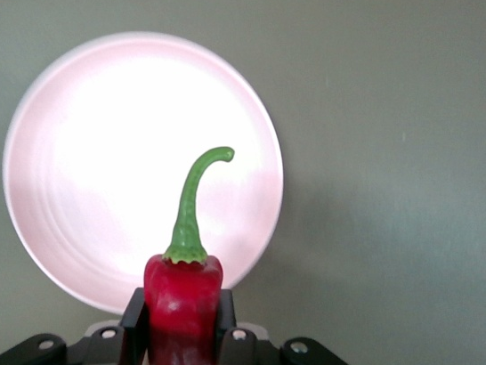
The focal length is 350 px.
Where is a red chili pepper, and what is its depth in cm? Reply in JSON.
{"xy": [182, 277], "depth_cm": 14.0}
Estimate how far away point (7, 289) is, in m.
0.280
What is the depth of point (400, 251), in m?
0.270
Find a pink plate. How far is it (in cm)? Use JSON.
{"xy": [110, 127], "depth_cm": 25.8}
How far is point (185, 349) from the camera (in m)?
0.129
